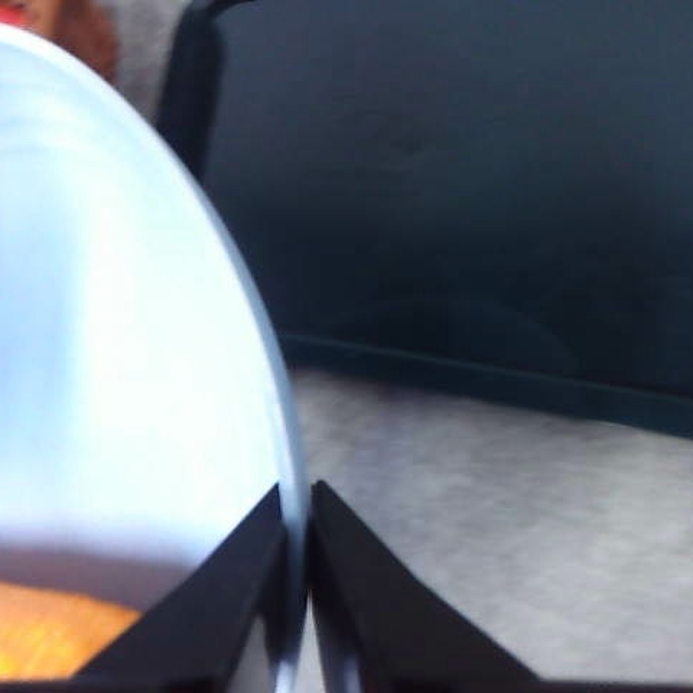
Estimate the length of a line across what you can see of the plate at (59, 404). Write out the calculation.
True span ≈ 12.8 cm
Edge pixels: (64, 52), (66, 587)
Apparent span = √((66 − 64)² + (587 − 52)²) = 535 px
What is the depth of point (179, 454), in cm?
14.3
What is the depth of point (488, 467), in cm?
20.4
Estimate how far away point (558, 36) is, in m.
0.21
